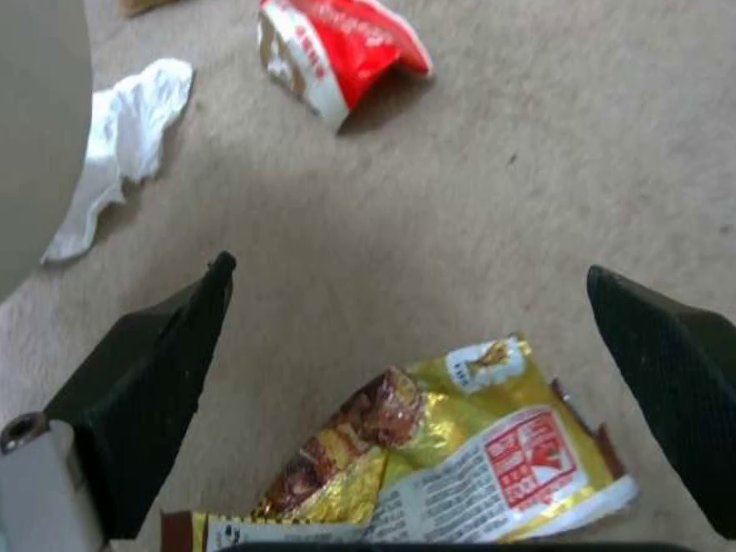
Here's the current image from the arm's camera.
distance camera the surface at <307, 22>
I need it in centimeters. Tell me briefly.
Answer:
Measured from the camera, the surface at <307, 22> is 31.4 cm away.
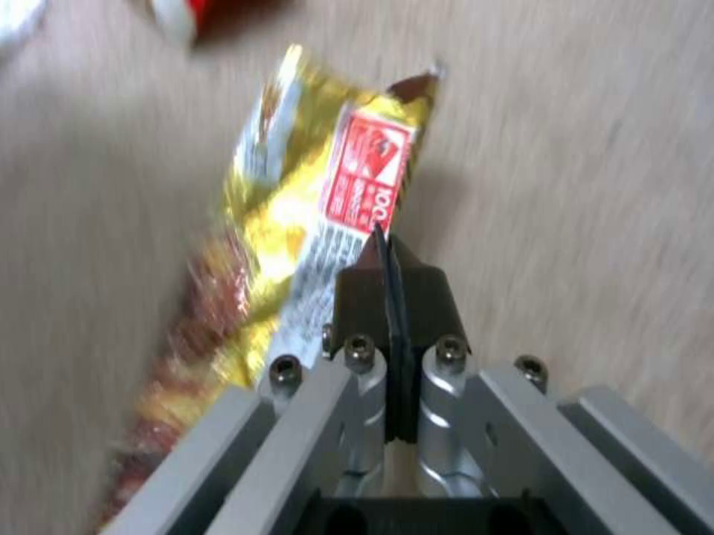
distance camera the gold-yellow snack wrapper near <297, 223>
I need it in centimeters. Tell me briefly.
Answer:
Measured from the camera, the gold-yellow snack wrapper near <297, 223> is 15.7 cm away.
